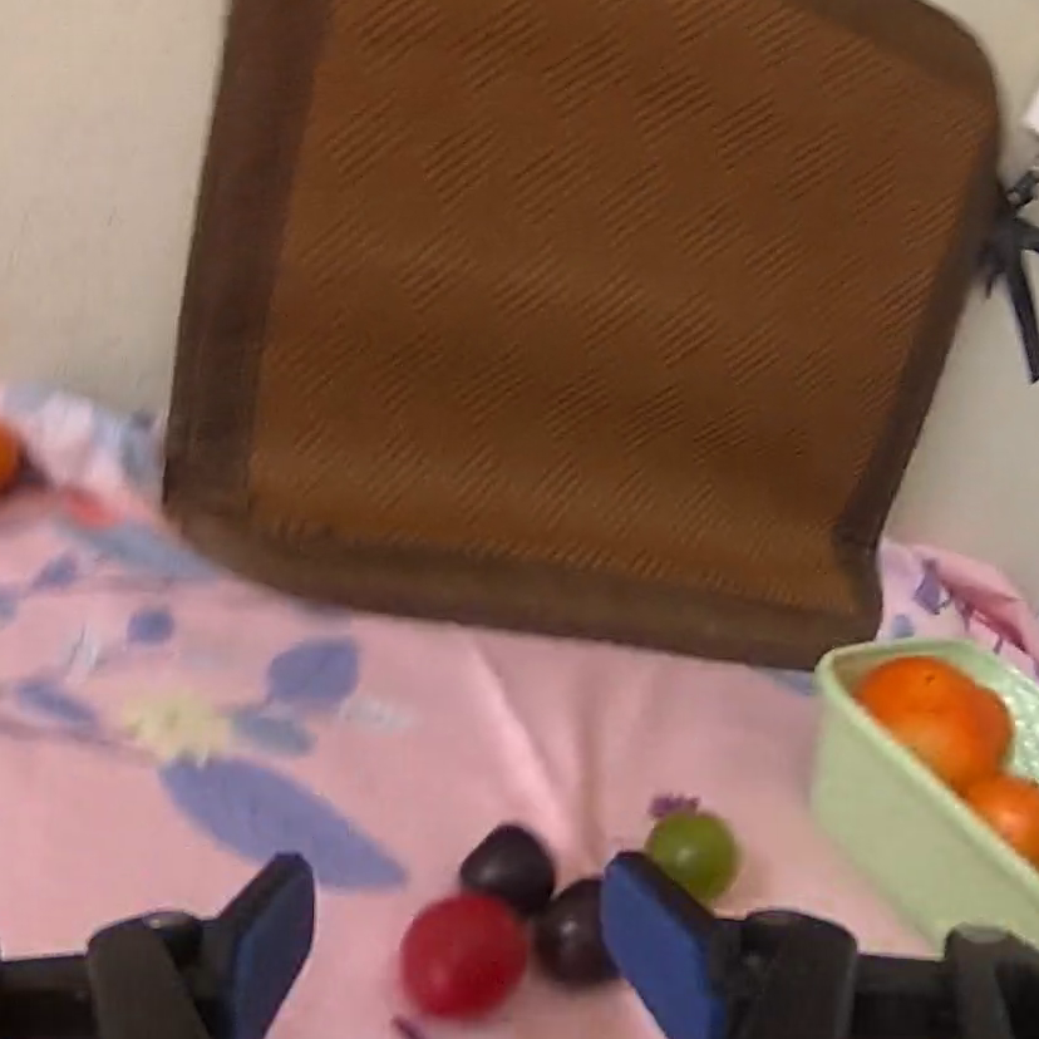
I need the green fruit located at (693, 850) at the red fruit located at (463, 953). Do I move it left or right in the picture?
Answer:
left
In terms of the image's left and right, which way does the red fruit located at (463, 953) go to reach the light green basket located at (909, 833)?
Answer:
right
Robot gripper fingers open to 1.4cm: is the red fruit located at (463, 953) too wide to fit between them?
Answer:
yes
